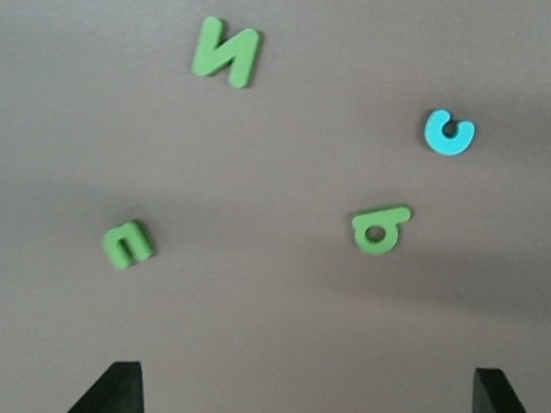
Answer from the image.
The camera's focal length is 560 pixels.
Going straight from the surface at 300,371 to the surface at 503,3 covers 24.2 cm.
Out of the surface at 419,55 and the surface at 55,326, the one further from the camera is the surface at 55,326.
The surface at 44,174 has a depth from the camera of 34.2 cm.
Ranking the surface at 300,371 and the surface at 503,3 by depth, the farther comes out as the surface at 300,371.
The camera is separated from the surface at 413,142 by 30.0 cm.
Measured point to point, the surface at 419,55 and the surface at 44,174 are 22.4 cm apart.
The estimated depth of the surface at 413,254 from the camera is 31.7 cm.
